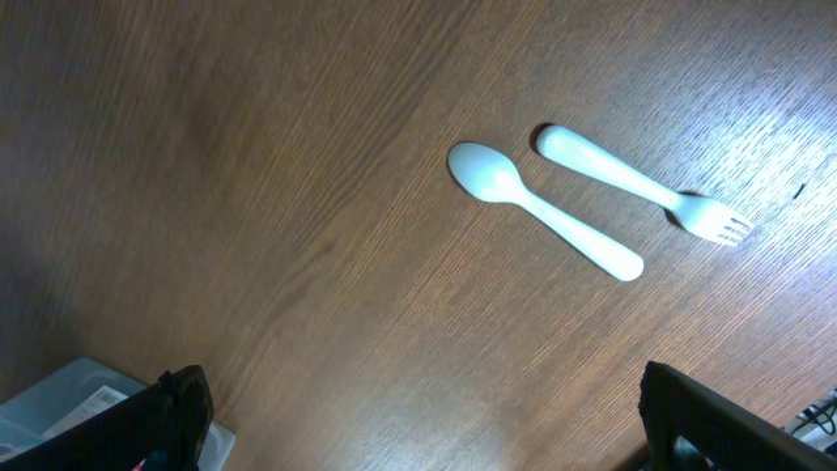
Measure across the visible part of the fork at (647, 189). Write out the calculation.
Real span ~ 15.7 cm
Endpoints: (539, 134), (743, 237)
Span in the image = sqrt((743 - 539)**2 + (237 - 134)**2) = 229 px
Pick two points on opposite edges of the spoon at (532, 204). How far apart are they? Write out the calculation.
Real span ~ 16.0 cm
Endpoints: (451, 151), (638, 275)
Span in the image = sqrt((638 - 451)**2 + (275 - 151)**2) = 224 px
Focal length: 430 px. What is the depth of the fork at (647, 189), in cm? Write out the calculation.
Depth = focal length * real span / span in the image = 430 * 15.7 / 229 = 29.5 cm
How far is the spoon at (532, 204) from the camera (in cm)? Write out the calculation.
Depth = focal length * real span / span in the image = 430 * 16.0 / 224 = 30.7 cm
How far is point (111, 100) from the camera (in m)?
0.303
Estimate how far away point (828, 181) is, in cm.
27.1
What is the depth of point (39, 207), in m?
0.341
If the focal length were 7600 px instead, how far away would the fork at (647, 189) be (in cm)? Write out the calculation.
Depth = focal length * real span / span in the image = 7600 * 15.7 / 229 = 521.0 cm
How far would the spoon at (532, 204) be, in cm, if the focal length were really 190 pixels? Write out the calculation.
Depth = focal length * real span / span in the image = 190 * 16.0 / 224 = 13.6 cm
